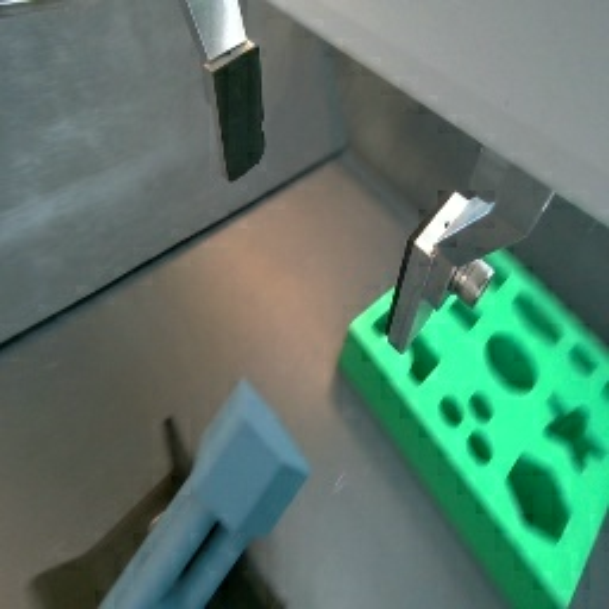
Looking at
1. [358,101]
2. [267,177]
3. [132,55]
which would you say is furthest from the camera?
[358,101]

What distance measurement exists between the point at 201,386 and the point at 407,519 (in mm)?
210

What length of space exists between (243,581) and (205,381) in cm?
13.8

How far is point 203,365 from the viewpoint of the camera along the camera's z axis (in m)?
0.366

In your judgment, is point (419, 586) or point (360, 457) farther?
point (360, 457)

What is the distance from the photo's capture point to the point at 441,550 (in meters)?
0.321

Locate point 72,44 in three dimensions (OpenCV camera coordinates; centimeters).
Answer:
(-22.4, -19.5, 36.6)

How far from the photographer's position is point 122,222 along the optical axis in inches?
15.37

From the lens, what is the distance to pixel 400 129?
533 millimetres

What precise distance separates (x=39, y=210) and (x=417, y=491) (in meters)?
0.406

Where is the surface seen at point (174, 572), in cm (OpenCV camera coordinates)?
(-6.8, 11.1, 20.3)

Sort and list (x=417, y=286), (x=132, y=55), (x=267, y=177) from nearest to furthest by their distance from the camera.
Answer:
1. (x=417, y=286)
2. (x=132, y=55)
3. (x=267, y=177)

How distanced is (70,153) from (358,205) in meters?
0.354

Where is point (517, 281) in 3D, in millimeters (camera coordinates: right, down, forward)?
(260, -20, 436)

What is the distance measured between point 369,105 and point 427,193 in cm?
13.3

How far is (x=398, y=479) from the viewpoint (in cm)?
34.5

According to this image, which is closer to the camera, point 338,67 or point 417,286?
point 417,286

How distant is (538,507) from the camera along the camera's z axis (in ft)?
1.091

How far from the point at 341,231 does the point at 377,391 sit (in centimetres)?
19.6

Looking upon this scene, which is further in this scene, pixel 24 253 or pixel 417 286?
pixel 24 253

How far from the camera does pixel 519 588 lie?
29.3cm

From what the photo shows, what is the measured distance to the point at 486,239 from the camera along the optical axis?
0.092 m

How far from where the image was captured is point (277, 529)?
0.317 metres
